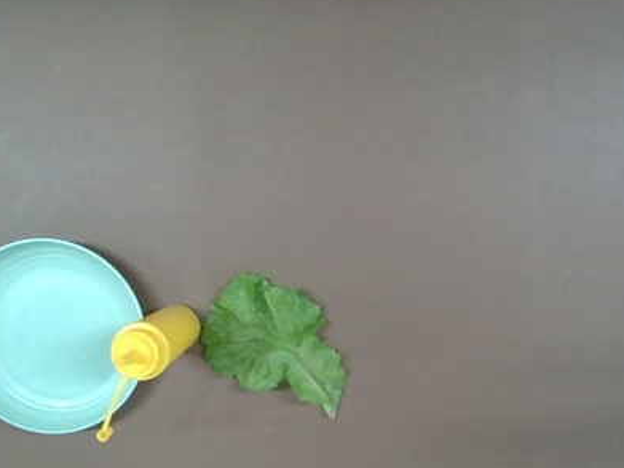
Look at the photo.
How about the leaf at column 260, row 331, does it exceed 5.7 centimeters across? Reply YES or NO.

YES.

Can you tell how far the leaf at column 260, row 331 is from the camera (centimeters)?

Approx. 62.5 centimeters.

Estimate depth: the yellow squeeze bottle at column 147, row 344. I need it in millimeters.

Approx. 485 millimeters.

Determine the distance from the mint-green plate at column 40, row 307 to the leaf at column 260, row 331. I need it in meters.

Approx. 0.227 meters.

